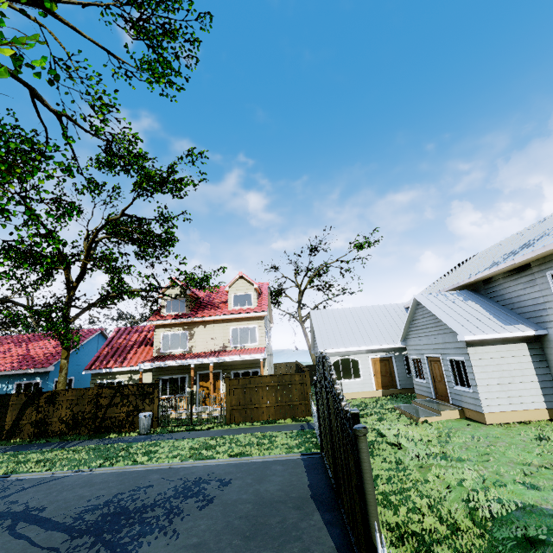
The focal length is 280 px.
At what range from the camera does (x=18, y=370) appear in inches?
779

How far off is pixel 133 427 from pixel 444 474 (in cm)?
1446

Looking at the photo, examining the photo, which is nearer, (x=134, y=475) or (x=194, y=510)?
(x=194, y=510)

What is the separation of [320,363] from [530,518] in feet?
16.2

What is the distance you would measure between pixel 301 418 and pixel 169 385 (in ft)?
32.2

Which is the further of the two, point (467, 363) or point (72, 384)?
point (72, 384)

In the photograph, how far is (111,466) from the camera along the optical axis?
1023 cm

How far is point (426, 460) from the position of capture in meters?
8.07

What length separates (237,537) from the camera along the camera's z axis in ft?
18.5

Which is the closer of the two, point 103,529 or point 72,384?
point 103,529

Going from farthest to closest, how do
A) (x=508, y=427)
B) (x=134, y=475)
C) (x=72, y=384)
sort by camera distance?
(x=72, y=384)
(x=508, y=427)
(x=134, y=475)

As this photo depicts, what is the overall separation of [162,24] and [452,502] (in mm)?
22354

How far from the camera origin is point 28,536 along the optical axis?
6.25m

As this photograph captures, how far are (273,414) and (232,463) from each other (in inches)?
204

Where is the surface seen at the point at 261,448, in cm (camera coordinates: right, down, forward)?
(-60, 677, 1092)

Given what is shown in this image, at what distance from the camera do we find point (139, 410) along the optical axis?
14969 millimetres

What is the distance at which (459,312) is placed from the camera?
12922mm

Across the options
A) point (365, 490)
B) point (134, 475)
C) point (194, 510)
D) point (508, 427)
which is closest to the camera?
point (365, 490)

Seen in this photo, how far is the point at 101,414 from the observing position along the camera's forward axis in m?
15.0

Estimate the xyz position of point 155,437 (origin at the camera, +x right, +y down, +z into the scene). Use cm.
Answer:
(-590, 783, 1343)

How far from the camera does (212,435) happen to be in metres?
13.1

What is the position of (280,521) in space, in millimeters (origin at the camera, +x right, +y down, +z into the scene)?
(85, 5350, 6039)

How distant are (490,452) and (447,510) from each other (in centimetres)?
375
